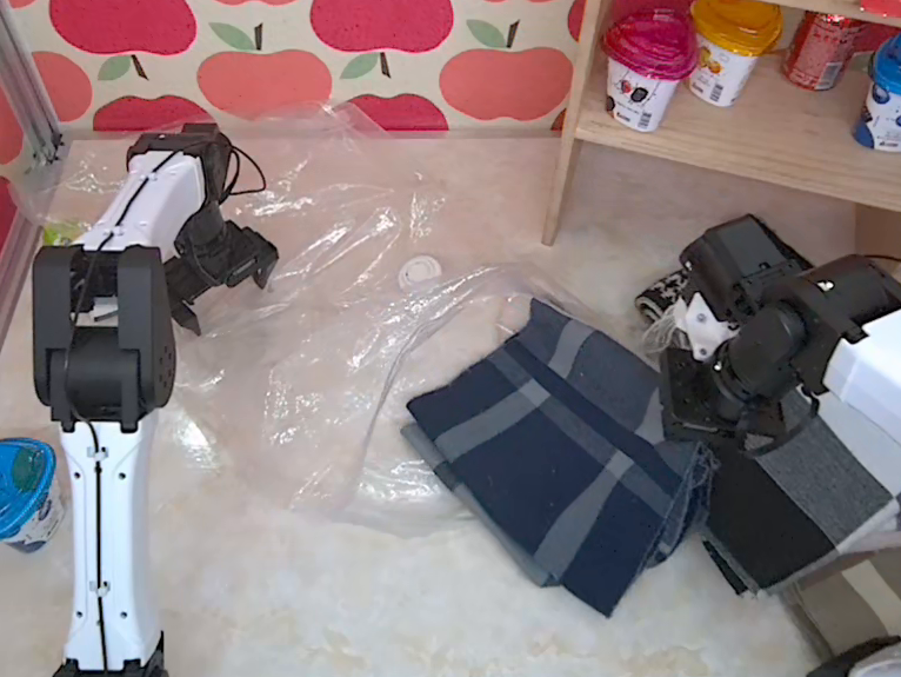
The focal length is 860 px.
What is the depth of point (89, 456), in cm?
64.6
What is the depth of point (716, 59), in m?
0.915
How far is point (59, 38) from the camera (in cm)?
115.0
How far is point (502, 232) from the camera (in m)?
1.117
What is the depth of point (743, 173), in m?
0.917
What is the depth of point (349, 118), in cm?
121.0
